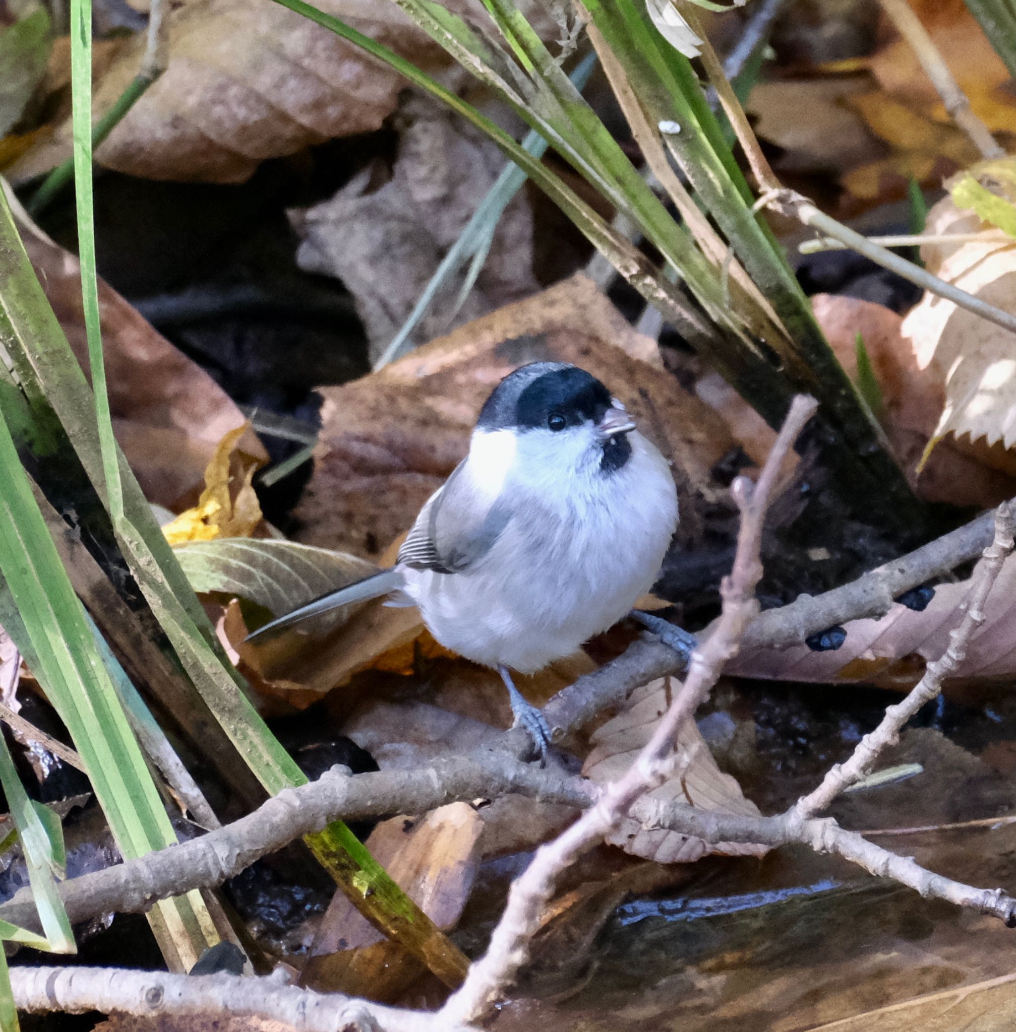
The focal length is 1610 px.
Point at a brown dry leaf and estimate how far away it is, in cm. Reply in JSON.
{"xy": [448, 399], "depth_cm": 35.2}
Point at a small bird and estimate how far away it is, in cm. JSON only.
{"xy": [533, 532], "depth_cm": 28.5}
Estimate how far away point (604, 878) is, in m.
0.283
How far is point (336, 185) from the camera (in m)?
0.418
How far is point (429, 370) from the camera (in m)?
0.355
